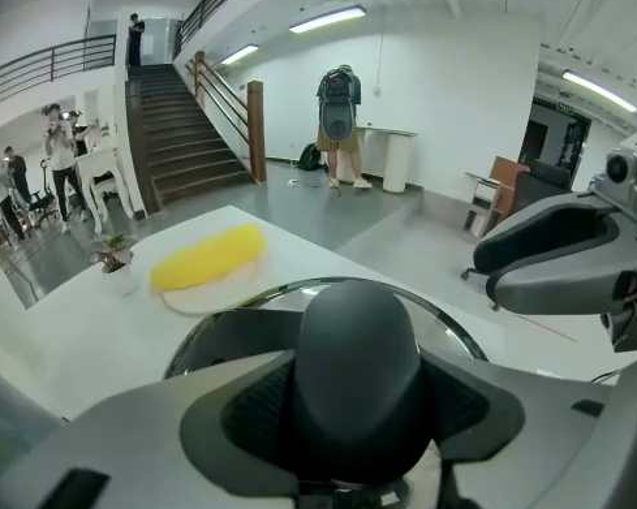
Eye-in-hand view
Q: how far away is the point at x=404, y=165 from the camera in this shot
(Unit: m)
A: Approximately 2.11 metres.
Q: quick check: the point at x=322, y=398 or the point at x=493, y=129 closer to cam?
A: The point at x=322, y=398.
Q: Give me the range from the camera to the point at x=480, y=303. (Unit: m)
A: Approximately 1.13 metres.
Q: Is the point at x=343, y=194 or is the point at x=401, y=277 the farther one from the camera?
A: The point at x=343, y=194.
